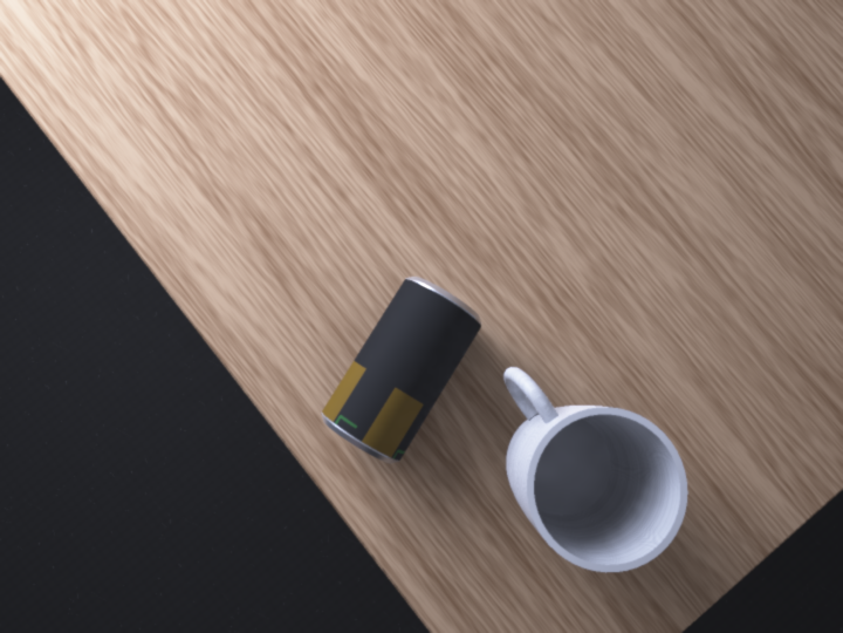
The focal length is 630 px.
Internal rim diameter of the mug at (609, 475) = 0.085 m
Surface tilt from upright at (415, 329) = 80°
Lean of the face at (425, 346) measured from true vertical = 78°
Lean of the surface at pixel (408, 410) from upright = 53°
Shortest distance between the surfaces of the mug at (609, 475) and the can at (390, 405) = 0.032 m
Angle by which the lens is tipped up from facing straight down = 6°
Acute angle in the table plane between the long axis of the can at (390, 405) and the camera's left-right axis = 58°
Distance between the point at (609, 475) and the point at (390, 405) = 0.185 m
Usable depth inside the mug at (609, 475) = 0.117 m
